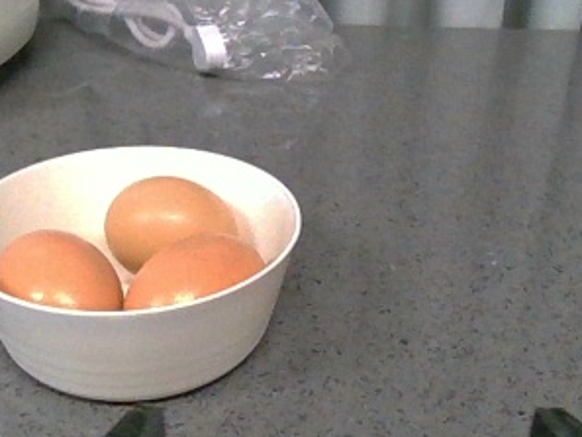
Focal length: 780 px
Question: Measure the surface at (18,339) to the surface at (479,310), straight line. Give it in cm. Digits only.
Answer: 17.5

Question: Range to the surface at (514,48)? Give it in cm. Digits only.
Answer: 64.6

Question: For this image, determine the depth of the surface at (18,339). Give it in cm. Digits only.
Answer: 24.0

